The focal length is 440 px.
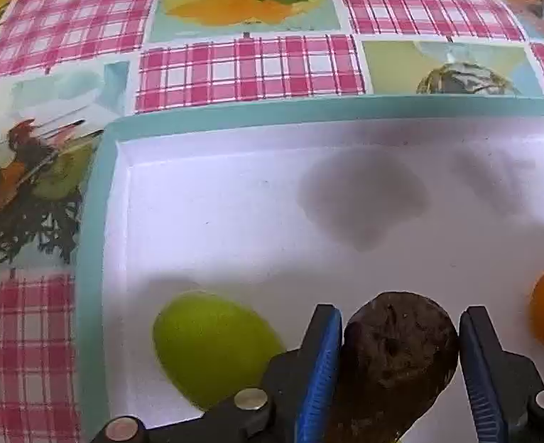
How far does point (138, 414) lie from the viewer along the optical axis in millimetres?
152

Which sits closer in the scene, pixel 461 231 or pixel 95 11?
pixel 461 231

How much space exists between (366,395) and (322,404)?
0.067 ft

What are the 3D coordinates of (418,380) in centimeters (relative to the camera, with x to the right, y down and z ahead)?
(3.5, 4.1, 10.2)

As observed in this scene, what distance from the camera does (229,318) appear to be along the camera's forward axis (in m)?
0.135

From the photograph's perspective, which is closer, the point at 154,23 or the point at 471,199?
the point at 471,199

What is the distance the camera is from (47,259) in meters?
0.184

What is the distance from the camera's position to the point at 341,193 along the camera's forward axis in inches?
7.64

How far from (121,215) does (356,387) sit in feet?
0.418

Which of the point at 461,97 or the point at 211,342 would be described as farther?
the point at 461,97

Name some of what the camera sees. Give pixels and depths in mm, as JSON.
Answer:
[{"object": "white tray", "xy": [245, 213], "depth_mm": 190}, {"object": "checked cloth", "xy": [245, 63], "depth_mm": 226}, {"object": "dark brown wrinkled fruit", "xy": [391, 371], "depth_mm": 104}]

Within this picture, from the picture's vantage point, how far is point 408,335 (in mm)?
107

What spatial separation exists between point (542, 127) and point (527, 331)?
0.118 metres

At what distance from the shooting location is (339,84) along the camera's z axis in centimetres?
22.1

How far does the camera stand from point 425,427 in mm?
148

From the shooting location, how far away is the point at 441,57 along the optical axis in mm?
229

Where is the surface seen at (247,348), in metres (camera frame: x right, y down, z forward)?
(-0.009, 0.039, 0.131)
